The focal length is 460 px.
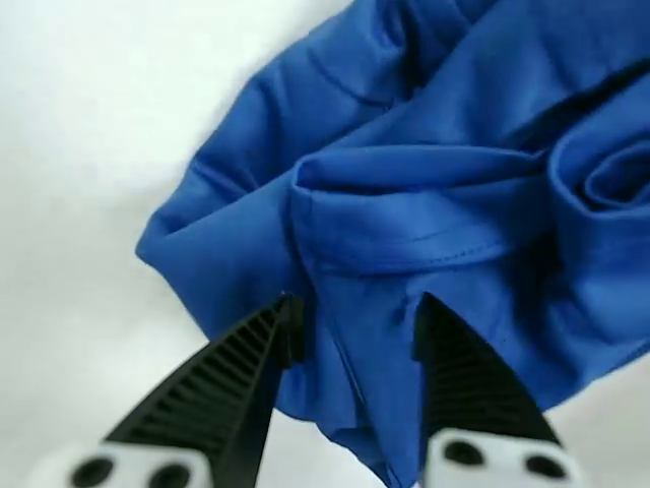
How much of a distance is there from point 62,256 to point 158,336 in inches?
1.84

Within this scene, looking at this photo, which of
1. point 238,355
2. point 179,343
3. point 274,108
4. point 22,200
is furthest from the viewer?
point 179,343

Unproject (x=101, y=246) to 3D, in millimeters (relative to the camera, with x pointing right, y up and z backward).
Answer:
(-81, 0, -167)

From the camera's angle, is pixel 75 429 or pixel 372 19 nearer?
pixel 372 19

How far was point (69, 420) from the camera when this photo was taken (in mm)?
206

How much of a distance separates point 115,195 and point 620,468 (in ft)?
0.86

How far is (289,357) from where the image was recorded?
0.12m

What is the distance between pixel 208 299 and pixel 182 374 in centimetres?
4.0

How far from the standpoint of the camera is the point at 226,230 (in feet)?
0.42

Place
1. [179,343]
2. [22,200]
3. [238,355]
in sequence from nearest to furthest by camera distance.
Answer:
1. [238,355]
2. [22,200]
3. [179,343]

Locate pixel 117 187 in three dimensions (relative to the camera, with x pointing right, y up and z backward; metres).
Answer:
(-0.071, 0.020, -0.158)

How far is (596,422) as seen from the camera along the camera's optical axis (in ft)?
0.70

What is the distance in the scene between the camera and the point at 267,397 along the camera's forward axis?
0.11m

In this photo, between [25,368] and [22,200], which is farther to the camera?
[25,368]

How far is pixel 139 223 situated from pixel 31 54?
6.0cm

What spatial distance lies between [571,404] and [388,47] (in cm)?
17.8

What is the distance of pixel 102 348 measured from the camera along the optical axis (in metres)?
0.19

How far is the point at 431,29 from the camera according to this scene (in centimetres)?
11.7

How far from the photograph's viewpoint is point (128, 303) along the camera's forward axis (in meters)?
0.18

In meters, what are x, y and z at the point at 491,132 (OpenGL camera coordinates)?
(0.041, 0.028, -0.114)

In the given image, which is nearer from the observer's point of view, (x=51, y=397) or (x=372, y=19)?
(x=372, y=19)

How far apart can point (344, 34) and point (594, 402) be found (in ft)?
0.63

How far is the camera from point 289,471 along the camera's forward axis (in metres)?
0.22
